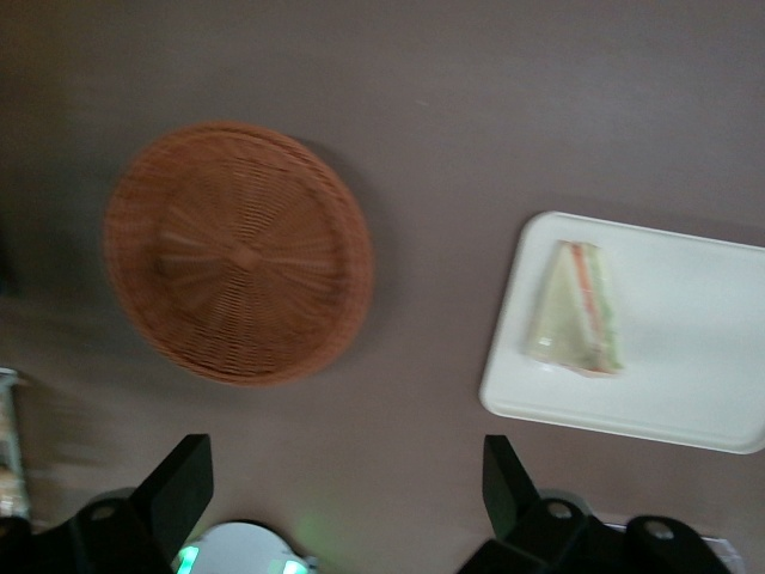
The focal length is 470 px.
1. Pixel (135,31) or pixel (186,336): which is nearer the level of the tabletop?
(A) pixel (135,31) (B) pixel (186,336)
A
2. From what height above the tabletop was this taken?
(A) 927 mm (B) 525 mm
B
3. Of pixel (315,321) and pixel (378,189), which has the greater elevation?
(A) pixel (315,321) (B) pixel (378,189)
A
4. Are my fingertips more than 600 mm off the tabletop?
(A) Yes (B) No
B
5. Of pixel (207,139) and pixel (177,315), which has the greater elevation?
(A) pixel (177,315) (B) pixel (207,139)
B
